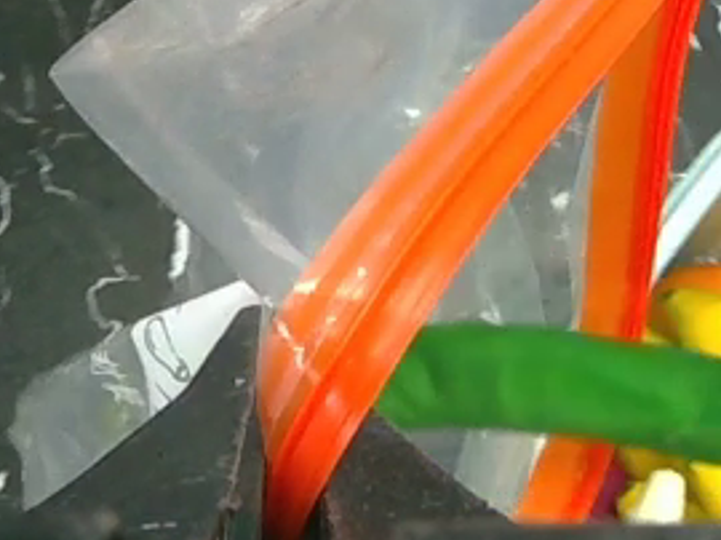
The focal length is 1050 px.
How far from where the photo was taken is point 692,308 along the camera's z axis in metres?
0.412

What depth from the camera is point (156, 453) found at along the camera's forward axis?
0.301 feet

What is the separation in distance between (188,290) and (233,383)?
0.359 metres

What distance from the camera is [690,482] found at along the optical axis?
37.3 centimetres

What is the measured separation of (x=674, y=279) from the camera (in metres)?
0.448

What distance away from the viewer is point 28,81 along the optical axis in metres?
0.474

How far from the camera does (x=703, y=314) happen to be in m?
0.408

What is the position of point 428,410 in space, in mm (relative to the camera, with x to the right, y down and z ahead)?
(10, 20, 153)

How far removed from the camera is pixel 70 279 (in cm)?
46.0

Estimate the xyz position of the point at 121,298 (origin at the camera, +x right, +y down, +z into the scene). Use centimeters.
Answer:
(-10.6, 1.2, 46.1)

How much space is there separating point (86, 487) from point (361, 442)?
0.085 feet

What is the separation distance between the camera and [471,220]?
0.108 m

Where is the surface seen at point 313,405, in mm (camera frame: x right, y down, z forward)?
(-5, 13, 103)

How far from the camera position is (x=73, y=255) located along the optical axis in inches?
18.20
